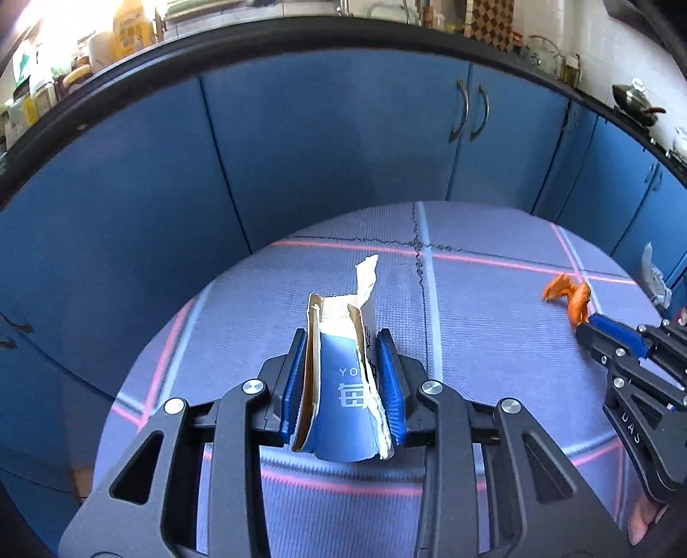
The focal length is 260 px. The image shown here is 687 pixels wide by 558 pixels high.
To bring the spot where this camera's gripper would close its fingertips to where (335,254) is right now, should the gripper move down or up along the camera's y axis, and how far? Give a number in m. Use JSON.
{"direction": "up", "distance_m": 0.051}

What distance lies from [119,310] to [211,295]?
0.188 meters

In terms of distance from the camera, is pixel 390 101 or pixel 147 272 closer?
pixel 147 272

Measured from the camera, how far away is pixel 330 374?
0.307 feet

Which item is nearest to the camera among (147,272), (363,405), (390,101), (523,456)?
(523,456)

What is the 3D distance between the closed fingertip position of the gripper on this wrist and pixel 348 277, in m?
0.061

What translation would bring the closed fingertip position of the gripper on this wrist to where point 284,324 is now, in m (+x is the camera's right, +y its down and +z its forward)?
(-0.035, -0.006, 0.029)

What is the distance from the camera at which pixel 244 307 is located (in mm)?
167

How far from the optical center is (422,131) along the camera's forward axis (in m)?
0.322

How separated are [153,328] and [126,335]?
44mm

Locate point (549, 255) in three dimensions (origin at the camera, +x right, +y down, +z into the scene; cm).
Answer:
(19.1, -1.9, 19.1)

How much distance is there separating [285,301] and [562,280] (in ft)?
0.667

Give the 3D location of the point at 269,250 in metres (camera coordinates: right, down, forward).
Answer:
(-0.057, -0.021, 0.200)

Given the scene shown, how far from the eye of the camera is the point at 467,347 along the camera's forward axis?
14.5cm

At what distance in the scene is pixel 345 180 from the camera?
31.3 centimetres

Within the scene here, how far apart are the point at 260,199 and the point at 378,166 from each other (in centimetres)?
15.9

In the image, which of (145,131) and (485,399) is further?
(145,131)

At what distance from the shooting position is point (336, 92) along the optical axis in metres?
0.226

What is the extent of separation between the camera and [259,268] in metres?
0.189

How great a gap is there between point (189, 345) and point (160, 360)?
0.086 ft

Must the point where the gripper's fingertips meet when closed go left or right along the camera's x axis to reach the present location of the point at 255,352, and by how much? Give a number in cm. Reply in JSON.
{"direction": "left", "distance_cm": 5.1}

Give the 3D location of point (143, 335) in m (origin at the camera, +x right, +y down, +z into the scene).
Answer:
(-0.269, 0.080, 0.279)

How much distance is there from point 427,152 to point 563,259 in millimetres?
254

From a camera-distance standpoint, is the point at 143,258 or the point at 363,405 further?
the point at 143,258

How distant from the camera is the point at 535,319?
15.2 cm

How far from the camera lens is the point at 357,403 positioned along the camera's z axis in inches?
3.39

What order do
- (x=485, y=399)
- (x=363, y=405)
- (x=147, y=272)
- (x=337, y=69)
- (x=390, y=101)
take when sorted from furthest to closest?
(x=390, y=101), (x=147, y=272), (x=337, y=69), (x=485, y=399), (x=363, y=405)
